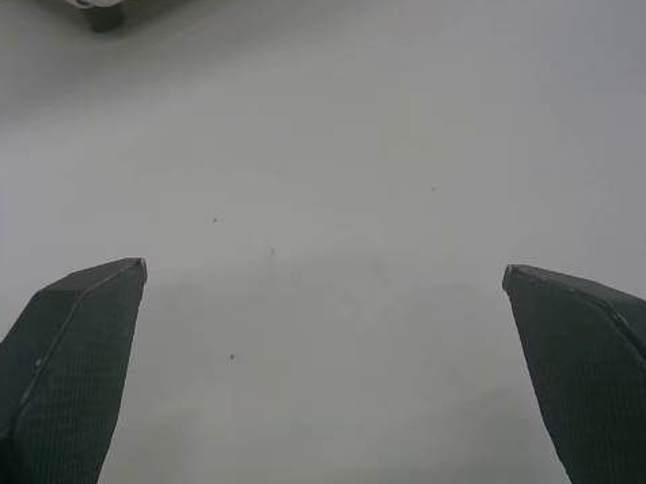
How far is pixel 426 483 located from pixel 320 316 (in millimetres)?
49

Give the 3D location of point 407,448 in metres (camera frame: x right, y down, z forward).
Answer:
(0.017, 0.043, 0.111)

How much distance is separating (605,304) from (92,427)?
0.07 m

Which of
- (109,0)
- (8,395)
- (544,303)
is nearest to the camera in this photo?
(8,395)

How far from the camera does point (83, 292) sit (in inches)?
2.87

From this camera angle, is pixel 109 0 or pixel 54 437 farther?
pixel 109 0

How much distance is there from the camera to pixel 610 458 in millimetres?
72

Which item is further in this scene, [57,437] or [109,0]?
[109,0]

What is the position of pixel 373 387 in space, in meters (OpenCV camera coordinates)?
(0.011, 0.033, 0.123)

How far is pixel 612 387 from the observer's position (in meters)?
0.07

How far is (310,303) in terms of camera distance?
142 millimetres

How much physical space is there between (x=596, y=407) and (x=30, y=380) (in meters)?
0.07

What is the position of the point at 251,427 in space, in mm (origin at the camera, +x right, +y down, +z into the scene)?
(-16, 42, 118)

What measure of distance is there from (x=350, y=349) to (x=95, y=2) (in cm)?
18.1

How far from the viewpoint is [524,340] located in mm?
95

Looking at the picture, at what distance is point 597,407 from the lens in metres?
0.07

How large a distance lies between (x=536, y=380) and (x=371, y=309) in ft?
0.18

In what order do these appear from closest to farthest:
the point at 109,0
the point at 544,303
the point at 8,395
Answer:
the point at 8,395 < the point at 544,303 < the point at 109,0

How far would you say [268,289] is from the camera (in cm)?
14.6

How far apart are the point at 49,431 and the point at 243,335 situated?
0.07 meters

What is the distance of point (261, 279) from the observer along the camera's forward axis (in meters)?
0.15

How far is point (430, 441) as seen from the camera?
11.0 cm
